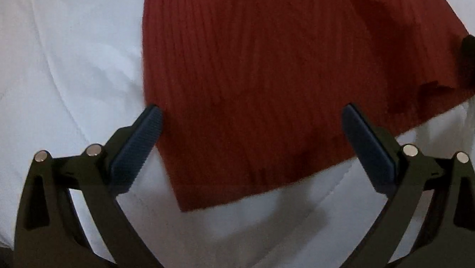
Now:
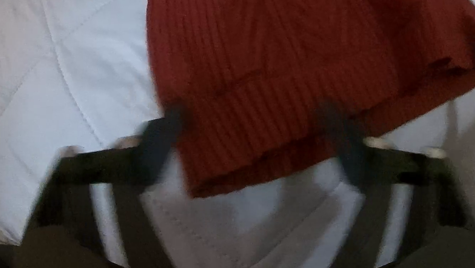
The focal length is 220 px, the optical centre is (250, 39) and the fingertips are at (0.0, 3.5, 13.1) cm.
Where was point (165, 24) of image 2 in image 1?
[161, 32]
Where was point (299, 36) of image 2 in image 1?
[295, 51]
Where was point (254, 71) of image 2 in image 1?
[250, 84]
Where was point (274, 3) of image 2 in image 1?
[271, 15]
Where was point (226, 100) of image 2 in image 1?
[222, 114]
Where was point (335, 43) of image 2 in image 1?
[330, 59]
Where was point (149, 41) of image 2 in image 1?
[144, 49]
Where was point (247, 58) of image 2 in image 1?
[242, 70]
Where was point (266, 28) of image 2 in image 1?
[262, 40]
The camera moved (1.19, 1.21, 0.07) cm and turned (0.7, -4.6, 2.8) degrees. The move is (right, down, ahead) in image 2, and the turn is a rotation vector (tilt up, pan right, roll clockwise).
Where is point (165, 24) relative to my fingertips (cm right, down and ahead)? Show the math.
Same point in image 1: (161, 32)
Lens distortion: small
With the camera's turn undone = (161, 32) rotated by (-0.7, 4.6, -2.8) degrees = (181, 39)
Disparity in x = 181 - 165 = 16 px
Pixels from centre = 181 - 250 = -69 px
Depth = (focal length * move right - pixels from centre * move ahead) / disparity = (220 * 1.19 - (-69) * 0.07) / 16 = (261.8 - (-4.83)) / 16 = 266.63 / 16 = 16.7 cm
Right of the camera ≈ -6.8 cm
Down from the camera ≈ -1.2 cm
Offset = (right, down, depth) - fingertips = (-6.8, -1.2, 16.7) - (0.0, 3.5, 13.1) = (-6.8, -4.7, 3.6) cm
Would closing now pinch that exact spot? no
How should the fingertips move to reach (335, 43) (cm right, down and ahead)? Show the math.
Same point in image 1: (330, 59)
Lens distortion: small
With the camera's turn undone = (330, 59) rotated by (-0.7, 4.6, -2.8) degrees = (352, 58)
Disparity in x = 352 - 335 = 17 px
Pixels from centre = 352 - 250 = 102 px
Depth = (focal length * move right - pixels from centre * move ahead) / disparity = (220 * 1.19 - 102 * 0.07) / 17 = (261.8 - 7.14) / 17 = 254.66 / 17 = 15.0 cm
Right of the camera ≈ 6.1 cm
Down from the camera ≈ 0.3 cm
Offset = (right, down, depth) - fingertips = (6.1, 0.3, 15.0) - (0.0, 3.5, 13.1) = (6.1, -3.2, 1.9) cm
Would closing now pinch that exact spot? no
